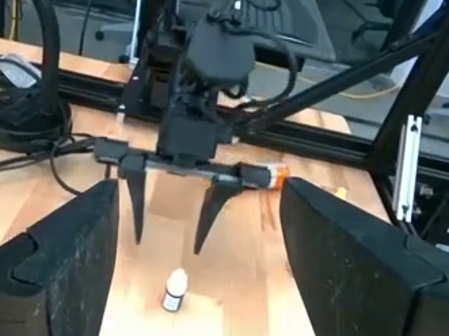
How far ahead of your fingertips is the bottle at (178,281), counting only the way the gripper faces? Use metres.
0.240 meters
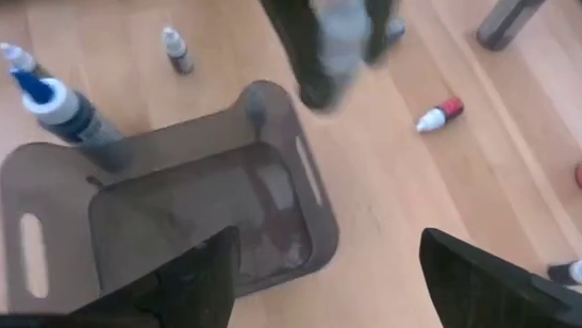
How far ahead of your fingertips is the white cap at (16,54), counting only the way the gripper faces? Use metres.
0.220 meters
